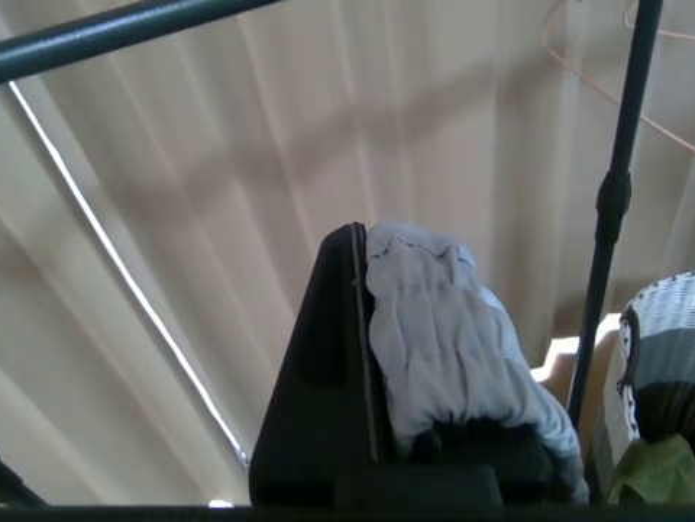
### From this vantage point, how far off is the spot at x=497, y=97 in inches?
28.8 in

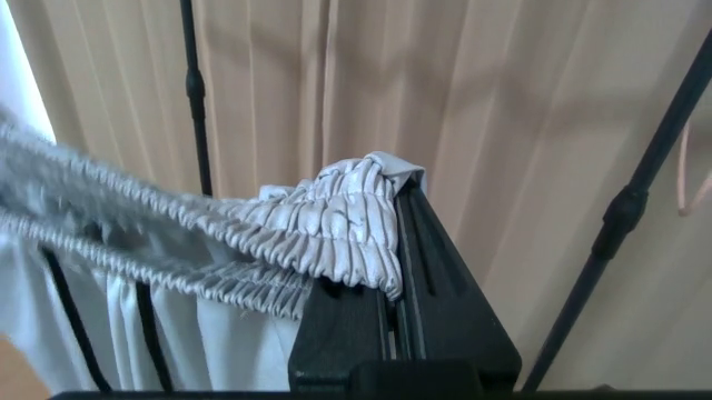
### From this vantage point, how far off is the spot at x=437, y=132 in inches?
29.0 in

